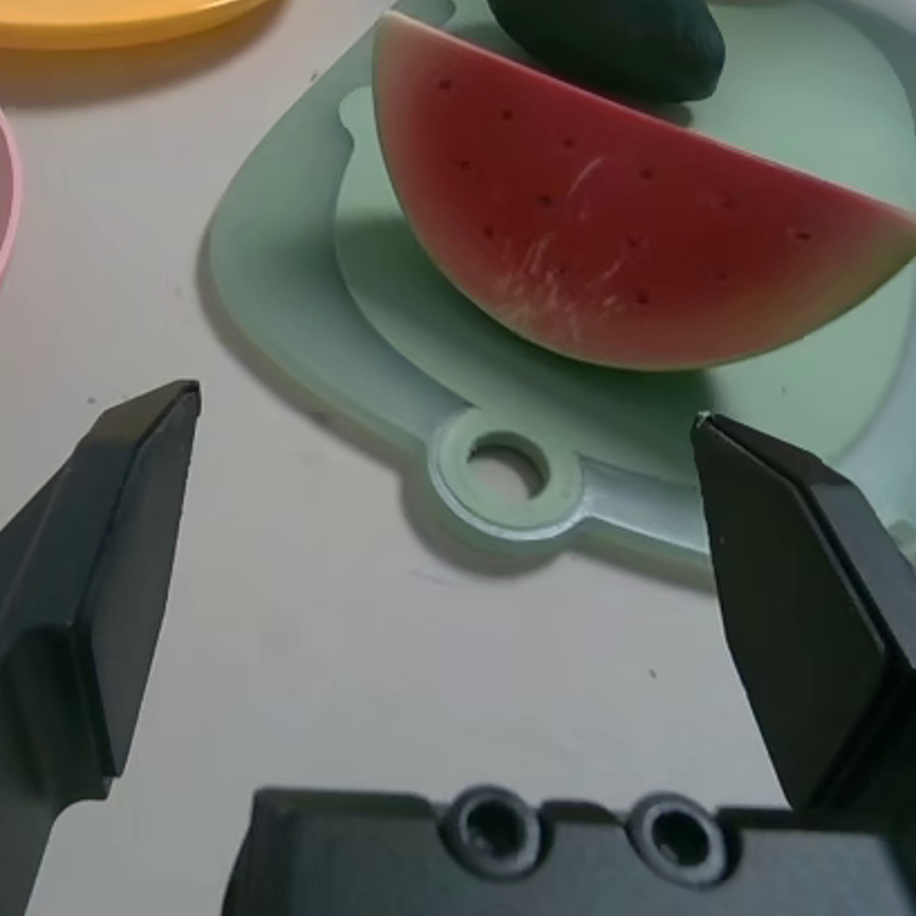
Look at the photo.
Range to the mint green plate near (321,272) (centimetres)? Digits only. 24.3
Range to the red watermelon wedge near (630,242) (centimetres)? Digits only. 20.6
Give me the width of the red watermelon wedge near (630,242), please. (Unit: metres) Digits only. 0.060
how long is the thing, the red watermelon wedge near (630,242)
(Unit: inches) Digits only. 4.5
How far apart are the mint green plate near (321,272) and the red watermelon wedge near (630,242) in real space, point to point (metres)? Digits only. 0.083
